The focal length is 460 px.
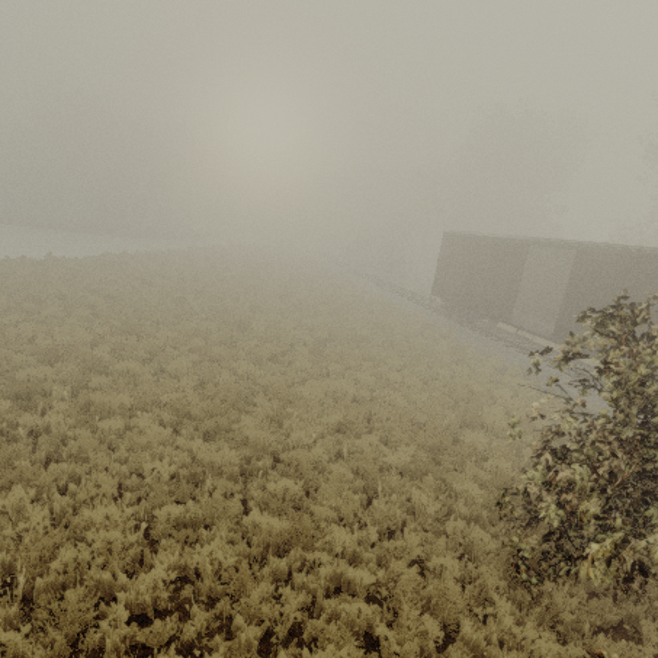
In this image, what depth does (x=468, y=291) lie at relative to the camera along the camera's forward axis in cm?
2441

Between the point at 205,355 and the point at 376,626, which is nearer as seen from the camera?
the point at 376,626

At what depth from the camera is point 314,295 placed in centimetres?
3005

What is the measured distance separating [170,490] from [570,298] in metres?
15.8

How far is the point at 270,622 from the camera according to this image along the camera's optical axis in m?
5.43

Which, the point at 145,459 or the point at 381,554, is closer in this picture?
the point at 381,554

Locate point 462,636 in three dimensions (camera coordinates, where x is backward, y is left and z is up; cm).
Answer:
(-546, -167, -384)

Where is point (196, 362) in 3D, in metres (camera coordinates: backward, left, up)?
(-13.71, 3.90, -1.05)

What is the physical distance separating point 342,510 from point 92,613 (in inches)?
143

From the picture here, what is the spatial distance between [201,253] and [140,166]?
3078 cm

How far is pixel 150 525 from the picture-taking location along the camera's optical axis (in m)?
7.00

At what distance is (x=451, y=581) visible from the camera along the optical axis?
18.9 feet

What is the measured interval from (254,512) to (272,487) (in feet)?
2.13

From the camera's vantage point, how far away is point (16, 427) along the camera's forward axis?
929cm

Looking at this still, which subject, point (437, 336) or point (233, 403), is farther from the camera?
point (437, 336)

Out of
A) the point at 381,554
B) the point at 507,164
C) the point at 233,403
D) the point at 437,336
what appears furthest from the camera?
the point at 507,164

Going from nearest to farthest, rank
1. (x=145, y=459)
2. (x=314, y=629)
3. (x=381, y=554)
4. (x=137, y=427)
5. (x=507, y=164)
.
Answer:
(x=314, y=629), (x=381, y=554), (x=145, y=459), (x=137, y=427), (x=507, y=164)

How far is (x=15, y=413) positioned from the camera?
30.1ft
